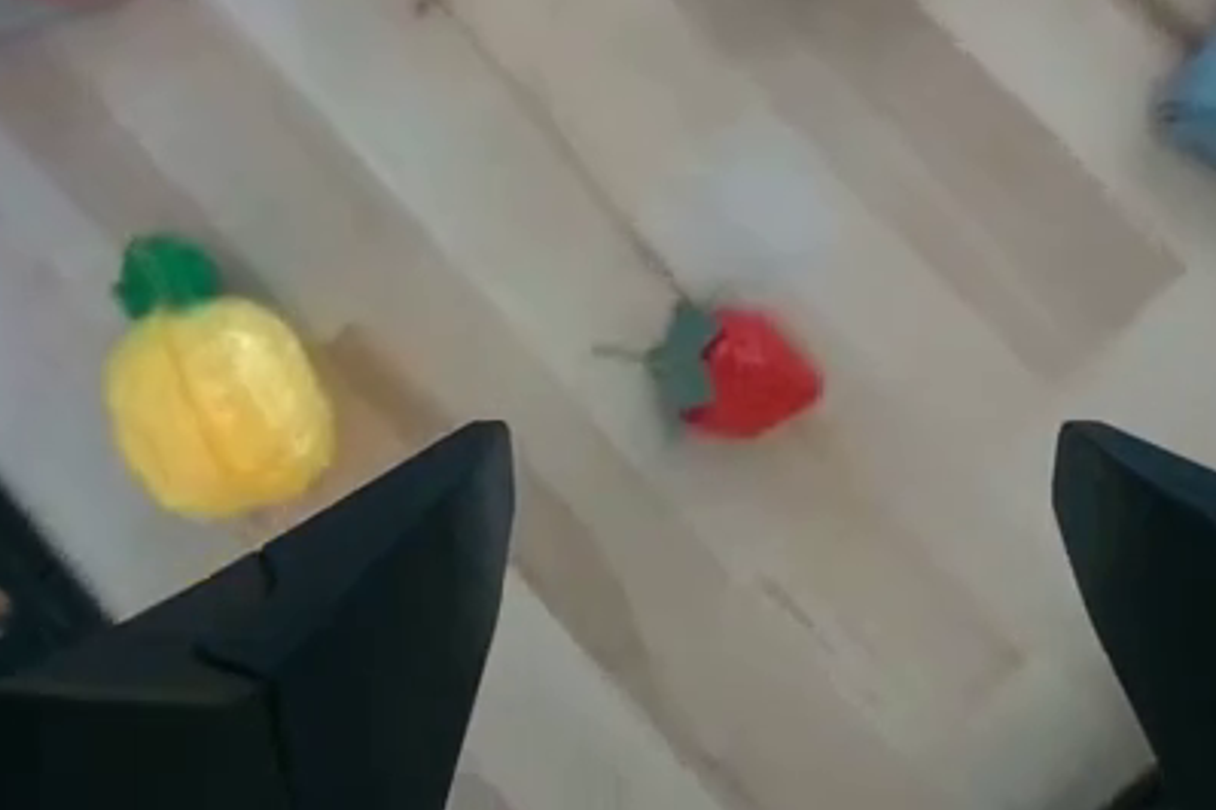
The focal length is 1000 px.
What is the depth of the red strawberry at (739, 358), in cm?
23.1
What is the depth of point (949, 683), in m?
0.247
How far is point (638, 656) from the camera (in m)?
0.257
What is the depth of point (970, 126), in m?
0.248
